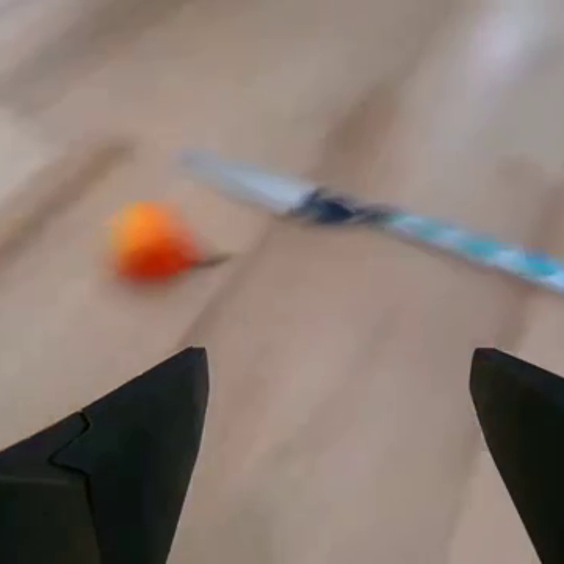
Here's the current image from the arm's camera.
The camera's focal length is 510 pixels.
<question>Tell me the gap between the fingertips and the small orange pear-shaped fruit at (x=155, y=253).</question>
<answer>111 millimetres.</answer>
